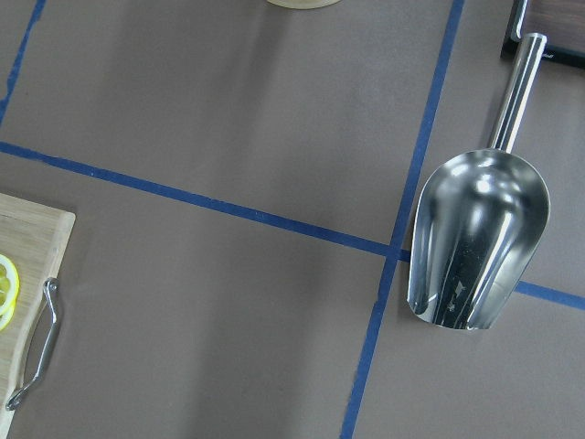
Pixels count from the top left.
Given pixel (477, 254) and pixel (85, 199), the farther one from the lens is pixel (85, 199).
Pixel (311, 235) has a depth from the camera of 15 inches.
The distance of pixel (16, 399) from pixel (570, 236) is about 20 inches.
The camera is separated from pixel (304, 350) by 14 inches.
